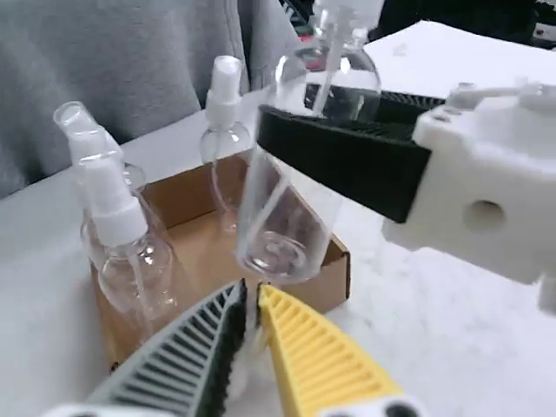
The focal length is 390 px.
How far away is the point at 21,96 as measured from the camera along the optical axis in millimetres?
379

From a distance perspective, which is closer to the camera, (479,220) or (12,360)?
(479,220)

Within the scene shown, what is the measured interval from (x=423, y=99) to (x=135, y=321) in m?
0.186

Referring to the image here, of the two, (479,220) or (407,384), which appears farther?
(407,384)

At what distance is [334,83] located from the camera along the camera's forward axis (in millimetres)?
135

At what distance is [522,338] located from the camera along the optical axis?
240 millimetres

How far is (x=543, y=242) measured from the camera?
0.290 ft

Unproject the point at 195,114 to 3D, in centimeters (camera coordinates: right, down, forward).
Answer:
(-10.6, -12.2, 49.7)

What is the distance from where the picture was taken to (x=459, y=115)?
0.318 feet

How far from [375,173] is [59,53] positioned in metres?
0.387

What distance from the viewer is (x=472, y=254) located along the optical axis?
0.325ft

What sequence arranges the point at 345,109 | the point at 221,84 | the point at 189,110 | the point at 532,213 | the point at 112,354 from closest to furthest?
the point at 532,213
the point at 345,109
the point at 112,354
the point at 221,84
the point at 189,110

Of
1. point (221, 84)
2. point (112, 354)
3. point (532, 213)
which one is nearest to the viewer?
point (532, 213)

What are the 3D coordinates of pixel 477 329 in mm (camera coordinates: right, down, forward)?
(125, 75, 248)

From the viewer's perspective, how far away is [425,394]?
22.5 centimetres

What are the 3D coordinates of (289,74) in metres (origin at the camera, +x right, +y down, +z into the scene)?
(0.004, -0.047, 0.135)

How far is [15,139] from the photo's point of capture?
15.72 inches

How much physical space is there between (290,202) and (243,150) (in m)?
0.152

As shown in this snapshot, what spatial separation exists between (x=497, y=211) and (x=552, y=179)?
0.53 inches

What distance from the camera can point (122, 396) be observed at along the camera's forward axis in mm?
79

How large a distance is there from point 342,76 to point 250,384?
0.628ft

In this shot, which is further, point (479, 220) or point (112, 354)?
point (112, 354)

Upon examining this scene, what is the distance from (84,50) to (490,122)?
1.323 ft
